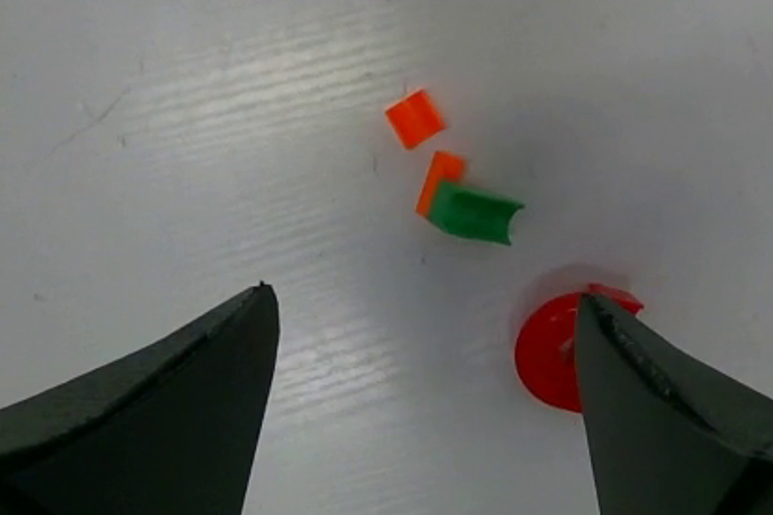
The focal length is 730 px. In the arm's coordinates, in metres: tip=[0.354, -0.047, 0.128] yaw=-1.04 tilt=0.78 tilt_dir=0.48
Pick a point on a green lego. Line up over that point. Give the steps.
Green lego: at (469, 212)
Going straight down, the gripper lands at: (424, 231)
Gap right in the picture ≈ 0.015 m
Gap up in the picture ≈ 0.008 m
Picture right, in the arm's axes = (cos(yaw), sin(yaw)) = (cos(-1.04), sin(-1.04)) = (0.506, -0.862)
Picture up, in the arm's axes = (-sin(yaw), cos(yaw)) = (0.862, 0.506)
Move = gap right × picture right + gap up × picture up = 0.015 × (0.506, -0.862) + 0.008 × (0.862, 0.506) = (0.014, -0.009) m
Target = tip + move = (0.354, -0.047) + (0.014, -0.009) = (0.368, -0.056) m
Length of the move = √(0.014² + (-0.009)²) = 0.017 m
Lined up before the move (within 0.02 m)? 0.017 < 0.02, so yes
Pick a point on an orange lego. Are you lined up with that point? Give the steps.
Orange lego: at (415, 118)
Going straight down, the gripper lands at: (424, 231)
Gap right in the picture ≈ -0.004 m
Gap up in the picture ≈ 0.041 m
Picture right, in the arm's axes = (cos(yaw), sin(yaw)) = (cos(-1.04), sin(-1.04)) = (0.506, -0.862)
Picture up, in the arm's axes = (-sin(yaw), cos(yaw)) = (0.862, 0.506)
Move = gap right × picture right + gap up × picture up = -0.004 × (0.506, -0.862) + 0.041 × (0.862, 0.506) = (0.033, 0.024) m
Target = tip + move = (0.354, -0.047) + (0.033, 0.024) = (0.387, -0.023) m
Length of the move = √(0.033² + 0.024²) = 0.041 m
Lined up (within 0.02 m)? 0.041 ≥ 0.02, so no
